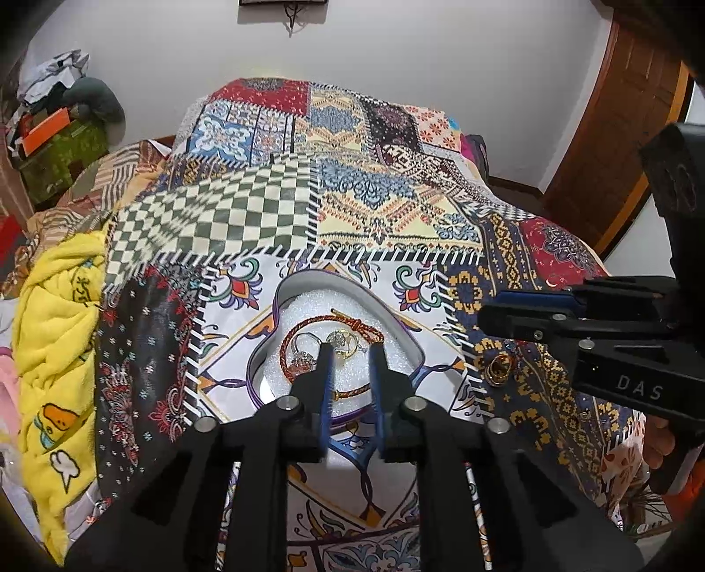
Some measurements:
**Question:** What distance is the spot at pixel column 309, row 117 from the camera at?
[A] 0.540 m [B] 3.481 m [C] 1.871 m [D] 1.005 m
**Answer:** [A] 0.540 m

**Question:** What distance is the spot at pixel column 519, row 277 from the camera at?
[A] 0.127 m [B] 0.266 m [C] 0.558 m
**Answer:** [B] 0.266 m

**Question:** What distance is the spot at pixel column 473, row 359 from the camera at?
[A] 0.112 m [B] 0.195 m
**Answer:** [B] 0.195 m

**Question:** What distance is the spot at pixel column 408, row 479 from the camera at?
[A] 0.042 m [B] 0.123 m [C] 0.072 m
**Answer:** [B] 0.123 m

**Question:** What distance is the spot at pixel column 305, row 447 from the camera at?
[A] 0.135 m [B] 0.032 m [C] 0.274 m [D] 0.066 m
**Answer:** [D] 0.066 m

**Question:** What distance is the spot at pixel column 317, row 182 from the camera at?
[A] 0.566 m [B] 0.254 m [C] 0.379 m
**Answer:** [B] 0.254 m

